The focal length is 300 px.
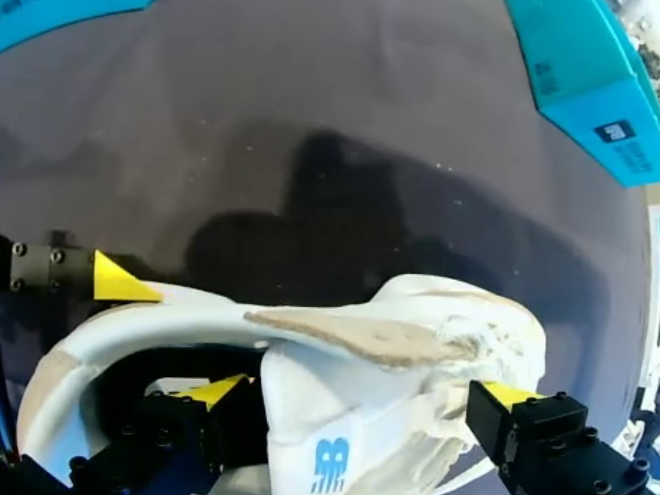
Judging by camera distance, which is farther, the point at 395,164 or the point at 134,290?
the point at 395,164

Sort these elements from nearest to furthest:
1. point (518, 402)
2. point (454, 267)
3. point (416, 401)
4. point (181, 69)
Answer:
point (518, 402) < point (416, 401) < point (181, 69) < point (454, 267)

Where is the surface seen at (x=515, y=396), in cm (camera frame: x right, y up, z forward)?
(5.9, -4.8, 7.5)

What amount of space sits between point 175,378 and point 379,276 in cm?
13.4

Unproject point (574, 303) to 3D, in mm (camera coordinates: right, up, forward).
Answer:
(297, -63, 275)

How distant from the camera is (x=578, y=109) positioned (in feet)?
0.773

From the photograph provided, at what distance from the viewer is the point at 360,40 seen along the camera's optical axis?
20.0 centimetres

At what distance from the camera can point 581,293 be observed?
11.17 inches

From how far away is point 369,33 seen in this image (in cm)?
20.2

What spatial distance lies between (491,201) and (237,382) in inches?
9.17

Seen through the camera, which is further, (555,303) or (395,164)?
(555,303)

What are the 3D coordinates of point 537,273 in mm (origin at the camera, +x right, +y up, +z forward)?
(204, -22, 247)

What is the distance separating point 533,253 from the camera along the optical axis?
0.809ft

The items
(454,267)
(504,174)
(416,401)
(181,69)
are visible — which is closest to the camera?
(416,401)

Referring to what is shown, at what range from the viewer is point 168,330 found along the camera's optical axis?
8.0 cm

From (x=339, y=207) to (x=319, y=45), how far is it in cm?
12.7

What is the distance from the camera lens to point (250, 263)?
6.56 inches

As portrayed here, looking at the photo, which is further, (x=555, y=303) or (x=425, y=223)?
(x=555, y=303)

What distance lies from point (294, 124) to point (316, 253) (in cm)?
8.3

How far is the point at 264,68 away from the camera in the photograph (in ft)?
0.573

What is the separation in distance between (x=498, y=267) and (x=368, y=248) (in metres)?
0.125

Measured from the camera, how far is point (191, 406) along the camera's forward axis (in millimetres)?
73

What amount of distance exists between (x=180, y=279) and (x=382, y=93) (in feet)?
0.603
